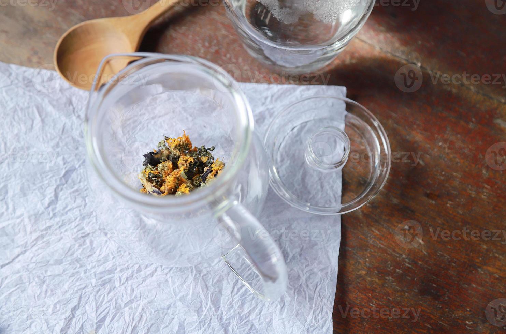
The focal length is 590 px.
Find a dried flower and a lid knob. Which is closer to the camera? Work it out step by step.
Dried flower: pixel (178, 167), depth ≈ 32.3 cm
Lid knob: pixel (328, 149), depth ≈ 36.2 cm
Depths: 32.3 < 36.2
Closer: dried flower
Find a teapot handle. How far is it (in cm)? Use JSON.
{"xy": [253, 253], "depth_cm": 27.6}
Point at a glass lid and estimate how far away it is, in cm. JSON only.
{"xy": [327, 154], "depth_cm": 36.0}
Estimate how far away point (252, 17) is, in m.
0.354
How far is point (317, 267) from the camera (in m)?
0.350
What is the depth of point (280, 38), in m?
0.359
